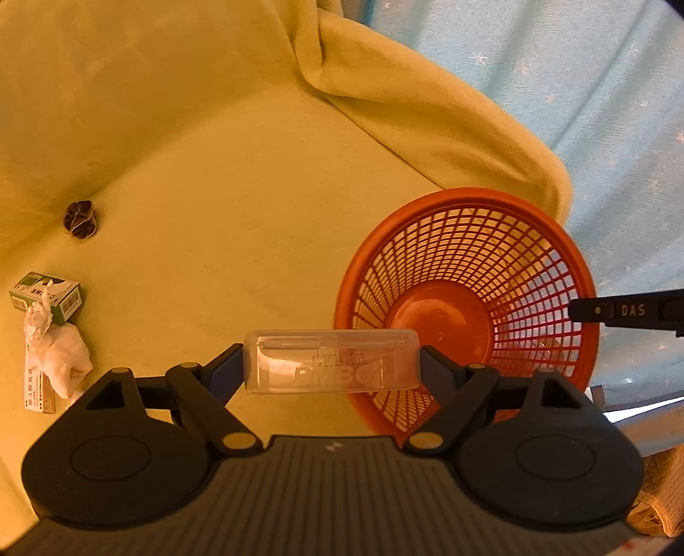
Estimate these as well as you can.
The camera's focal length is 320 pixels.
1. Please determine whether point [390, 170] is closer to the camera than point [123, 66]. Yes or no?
no
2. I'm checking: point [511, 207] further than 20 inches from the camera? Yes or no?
no
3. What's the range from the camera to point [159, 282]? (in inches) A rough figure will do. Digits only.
14
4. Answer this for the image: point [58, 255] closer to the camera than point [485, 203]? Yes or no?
no
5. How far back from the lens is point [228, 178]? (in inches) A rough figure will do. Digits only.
17
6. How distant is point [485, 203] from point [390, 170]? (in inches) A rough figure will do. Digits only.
12
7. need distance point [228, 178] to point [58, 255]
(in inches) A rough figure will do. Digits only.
11
